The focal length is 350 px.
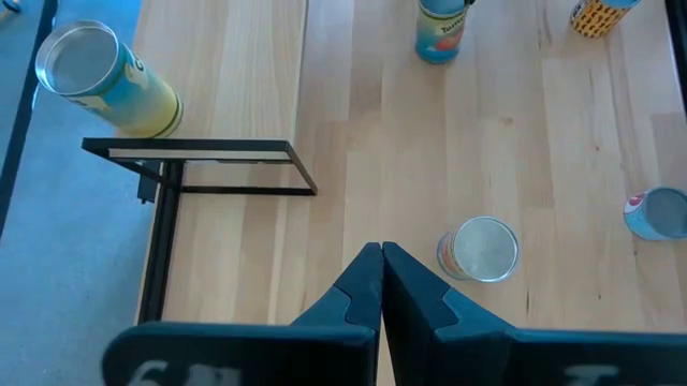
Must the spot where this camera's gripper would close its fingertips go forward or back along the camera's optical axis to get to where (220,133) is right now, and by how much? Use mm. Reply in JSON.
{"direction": "forward", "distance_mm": 250}

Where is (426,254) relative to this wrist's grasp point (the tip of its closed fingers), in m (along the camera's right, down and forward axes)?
(0.097, 0.058, 0.351)

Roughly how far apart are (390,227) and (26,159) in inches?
71.27

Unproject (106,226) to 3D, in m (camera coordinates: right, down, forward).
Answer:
(-0.983, 0.124, 1.414)

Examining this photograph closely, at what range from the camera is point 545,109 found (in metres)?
0.49

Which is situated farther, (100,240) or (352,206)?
(100,240)

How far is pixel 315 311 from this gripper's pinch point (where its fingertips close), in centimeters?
4.9

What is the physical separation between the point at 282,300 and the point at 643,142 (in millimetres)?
539

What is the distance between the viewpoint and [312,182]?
0.45 meters

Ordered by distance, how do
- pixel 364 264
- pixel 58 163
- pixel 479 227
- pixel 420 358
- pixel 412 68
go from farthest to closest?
1. pixel 58 163
2. pixel 412 68
3. pixel 479 227
4. pixel 364 264
5. pixel 420 358

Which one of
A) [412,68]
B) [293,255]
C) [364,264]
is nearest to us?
[364,264]

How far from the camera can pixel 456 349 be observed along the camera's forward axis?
4.9 cm

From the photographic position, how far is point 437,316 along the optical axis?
62 mm

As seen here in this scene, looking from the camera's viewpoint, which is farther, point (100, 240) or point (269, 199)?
point (100, 240)

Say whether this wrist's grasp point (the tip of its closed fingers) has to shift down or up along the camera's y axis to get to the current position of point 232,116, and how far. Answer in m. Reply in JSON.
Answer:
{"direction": "up", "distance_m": 0.103}

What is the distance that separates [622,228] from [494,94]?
246 mm

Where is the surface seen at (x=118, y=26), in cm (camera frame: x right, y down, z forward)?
(-110.2, -82.7, 166.4)

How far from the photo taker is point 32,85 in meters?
1.60

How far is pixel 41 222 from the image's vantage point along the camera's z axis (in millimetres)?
1441

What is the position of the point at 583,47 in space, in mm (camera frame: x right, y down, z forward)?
(354, -222, 512)

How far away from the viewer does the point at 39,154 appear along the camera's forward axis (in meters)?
1.51

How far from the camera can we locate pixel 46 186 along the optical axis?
58.10 inches

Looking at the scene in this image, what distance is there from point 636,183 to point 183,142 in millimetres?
561

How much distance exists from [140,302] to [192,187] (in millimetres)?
169

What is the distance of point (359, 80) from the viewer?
525 millimetres

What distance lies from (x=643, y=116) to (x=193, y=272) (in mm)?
664

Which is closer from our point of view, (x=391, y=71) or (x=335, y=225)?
(x=335, y=225)
